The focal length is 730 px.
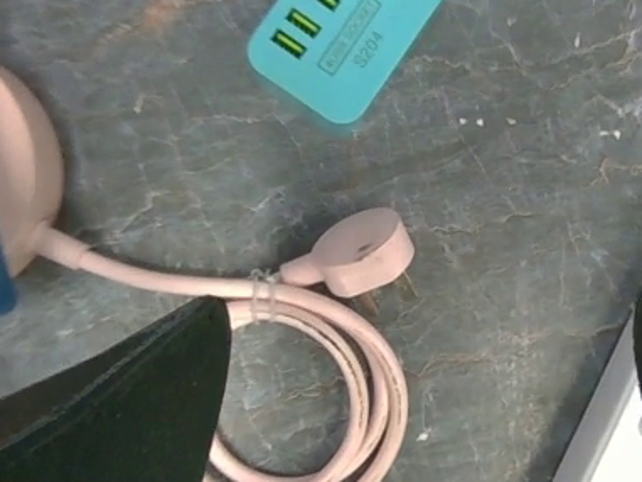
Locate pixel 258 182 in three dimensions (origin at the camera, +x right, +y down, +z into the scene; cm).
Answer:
(-2.4, -2.3, 29.9)

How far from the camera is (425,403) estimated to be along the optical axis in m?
0.301

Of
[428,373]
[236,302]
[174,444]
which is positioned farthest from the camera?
[428,373]

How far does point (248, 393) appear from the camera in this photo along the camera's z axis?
30.1 centimetres

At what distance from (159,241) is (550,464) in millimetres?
186

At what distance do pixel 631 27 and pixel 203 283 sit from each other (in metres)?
0.208

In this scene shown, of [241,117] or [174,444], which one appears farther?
[241,117]

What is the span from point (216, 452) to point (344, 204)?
108 mm

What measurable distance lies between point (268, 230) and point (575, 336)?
0.136 m

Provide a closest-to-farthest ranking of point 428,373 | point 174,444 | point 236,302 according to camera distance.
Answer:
1. point 174,444
2. point 236,302
3. point 428,373

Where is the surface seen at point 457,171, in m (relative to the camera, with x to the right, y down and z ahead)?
(0.057, -0.029, 0.299)

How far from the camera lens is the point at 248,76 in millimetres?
298

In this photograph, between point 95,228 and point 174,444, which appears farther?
point 95,228

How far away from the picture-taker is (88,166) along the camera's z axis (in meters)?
0.299

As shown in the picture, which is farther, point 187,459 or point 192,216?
point 192,216

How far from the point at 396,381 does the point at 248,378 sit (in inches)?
2.35

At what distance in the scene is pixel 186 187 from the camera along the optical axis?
0.981 ft

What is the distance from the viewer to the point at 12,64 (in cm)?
29.8

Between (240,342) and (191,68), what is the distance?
111 millimetres

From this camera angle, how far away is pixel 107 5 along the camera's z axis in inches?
11.72

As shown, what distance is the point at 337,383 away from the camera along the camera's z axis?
0.301m

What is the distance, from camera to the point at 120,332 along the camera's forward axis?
0.985ft

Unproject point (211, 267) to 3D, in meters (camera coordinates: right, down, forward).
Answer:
(-0.042, 0.010, 0.300)
